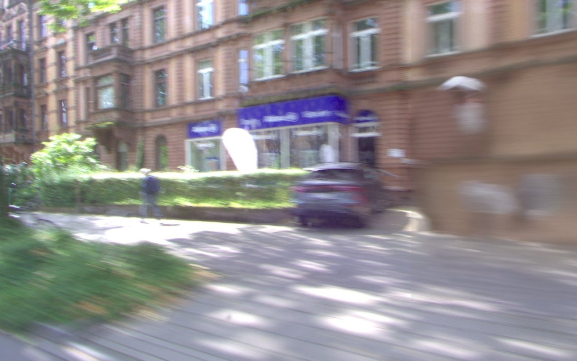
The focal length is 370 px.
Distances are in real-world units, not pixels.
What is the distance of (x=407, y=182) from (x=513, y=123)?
4.27 m

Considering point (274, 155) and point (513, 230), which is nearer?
point (513, 230)

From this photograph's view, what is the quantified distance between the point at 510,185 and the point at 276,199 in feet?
29.0

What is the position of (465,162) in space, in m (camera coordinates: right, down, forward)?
(6.94, -0.67, 14.66)

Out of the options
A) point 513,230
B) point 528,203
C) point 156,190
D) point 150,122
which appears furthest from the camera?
point 150,122

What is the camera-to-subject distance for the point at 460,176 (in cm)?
1471

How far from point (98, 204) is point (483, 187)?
15.6 m

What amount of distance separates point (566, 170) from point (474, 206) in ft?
21.8

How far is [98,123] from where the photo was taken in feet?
75.5

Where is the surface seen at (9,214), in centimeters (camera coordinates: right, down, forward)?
(-585, 68, 775)

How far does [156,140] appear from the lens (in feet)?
75.1

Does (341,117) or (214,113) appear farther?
(214,113)

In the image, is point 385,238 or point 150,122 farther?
point 150,122

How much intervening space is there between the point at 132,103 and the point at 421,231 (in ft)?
66.7

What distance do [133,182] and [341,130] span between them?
8.72 meters

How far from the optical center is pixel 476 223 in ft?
33.4

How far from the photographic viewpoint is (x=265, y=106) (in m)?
16.6

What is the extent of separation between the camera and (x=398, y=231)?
9270 mm

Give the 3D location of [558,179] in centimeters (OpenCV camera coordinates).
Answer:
(549, -1, 764)

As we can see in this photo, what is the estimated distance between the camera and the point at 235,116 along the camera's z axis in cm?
1930

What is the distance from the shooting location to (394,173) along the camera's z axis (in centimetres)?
1520

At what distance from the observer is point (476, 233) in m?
8.75

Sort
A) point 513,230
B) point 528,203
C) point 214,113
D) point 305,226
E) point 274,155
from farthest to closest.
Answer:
point 214,113, point 274,155, point 305,226, point 513,230, point 528,203
